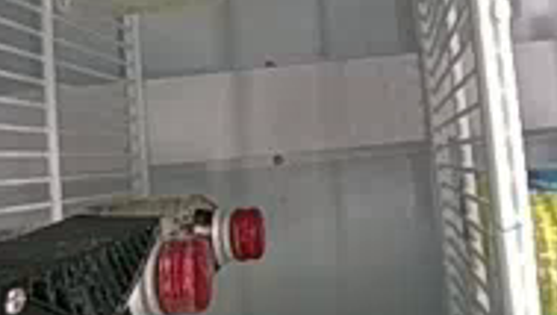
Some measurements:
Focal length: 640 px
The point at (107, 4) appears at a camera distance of 19 inches.
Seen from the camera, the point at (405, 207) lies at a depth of 24 inches.
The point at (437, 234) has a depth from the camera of 24 inches.
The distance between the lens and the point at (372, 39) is 24 inches.
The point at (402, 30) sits 24 inches from the camera.
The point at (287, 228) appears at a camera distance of 25 inches.
